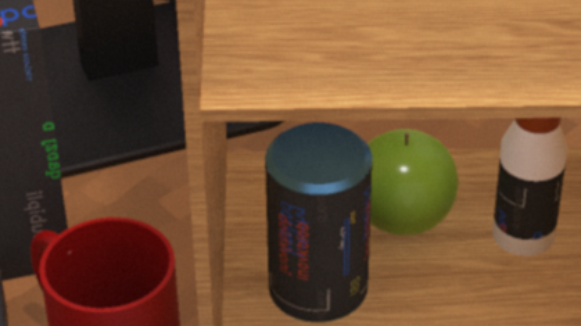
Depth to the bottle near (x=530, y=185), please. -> Its depth is about 1.060 metres.
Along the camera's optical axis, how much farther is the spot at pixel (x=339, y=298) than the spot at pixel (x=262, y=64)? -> My estimate is 0.187 metres.
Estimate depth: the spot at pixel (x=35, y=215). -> Estimated at 1.072 metres.
